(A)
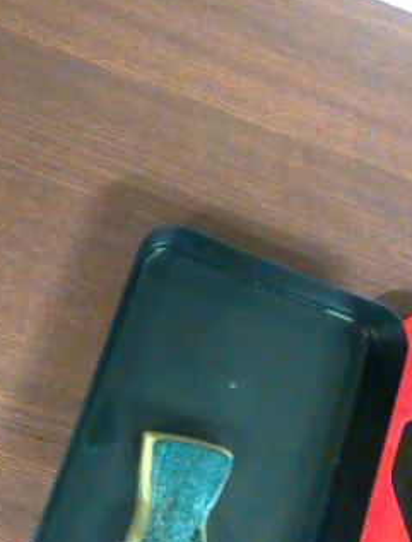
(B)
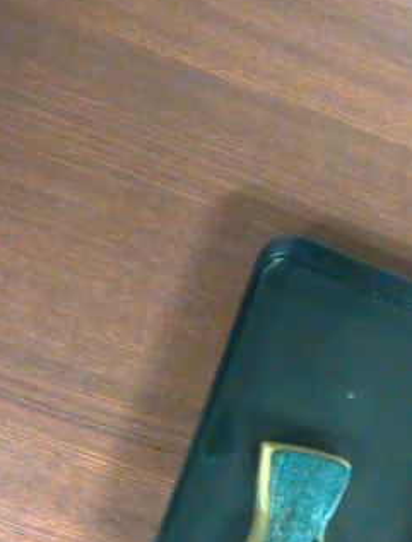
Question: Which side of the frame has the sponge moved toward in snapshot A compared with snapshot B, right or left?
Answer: left

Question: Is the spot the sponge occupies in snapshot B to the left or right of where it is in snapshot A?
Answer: right

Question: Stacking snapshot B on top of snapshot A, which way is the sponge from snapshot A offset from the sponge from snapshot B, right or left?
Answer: left

